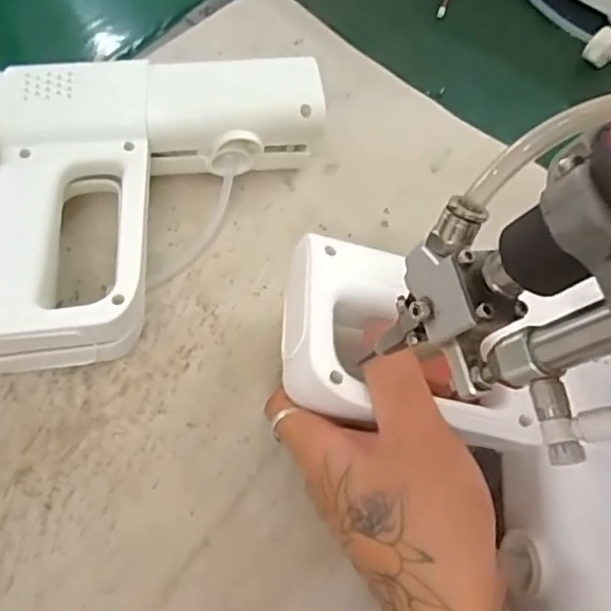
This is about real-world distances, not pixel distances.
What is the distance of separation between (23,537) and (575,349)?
10.88 inches

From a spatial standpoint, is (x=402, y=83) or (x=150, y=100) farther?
(x=402, y=83)

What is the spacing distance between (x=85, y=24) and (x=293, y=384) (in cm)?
71.9

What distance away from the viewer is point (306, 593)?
30.6cm

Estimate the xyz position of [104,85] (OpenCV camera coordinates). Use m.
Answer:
(-0.118, -0.129, 0.335)

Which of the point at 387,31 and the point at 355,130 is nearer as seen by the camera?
the point at 355,130

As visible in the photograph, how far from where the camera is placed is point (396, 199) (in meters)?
0.406

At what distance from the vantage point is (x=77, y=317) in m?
0.285

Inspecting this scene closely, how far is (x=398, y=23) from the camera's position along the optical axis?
1.562 feet

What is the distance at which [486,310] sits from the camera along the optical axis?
18.3 centimetres

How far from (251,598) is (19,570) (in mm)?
117

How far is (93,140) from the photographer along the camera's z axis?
328 mm

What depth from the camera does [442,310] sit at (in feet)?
0.648

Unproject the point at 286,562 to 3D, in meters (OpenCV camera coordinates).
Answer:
(-0.010, 0.132, 0.310)

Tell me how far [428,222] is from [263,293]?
123 millimetres

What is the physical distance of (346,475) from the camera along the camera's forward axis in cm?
26.1

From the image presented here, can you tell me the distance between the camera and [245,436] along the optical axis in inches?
13.15

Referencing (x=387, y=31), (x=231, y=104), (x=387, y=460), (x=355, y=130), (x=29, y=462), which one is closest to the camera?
(x=387, y=460)

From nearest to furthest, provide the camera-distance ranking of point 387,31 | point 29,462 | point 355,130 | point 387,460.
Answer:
point 387,460 → point 29,462 → point 355,130 → point 387,31

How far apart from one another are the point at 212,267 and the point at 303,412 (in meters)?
0.120

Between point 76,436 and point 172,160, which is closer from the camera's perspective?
point 76,436

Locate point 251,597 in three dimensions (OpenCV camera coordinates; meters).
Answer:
(-0.028, 0.147, 0.304)

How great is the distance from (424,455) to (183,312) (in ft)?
0.568
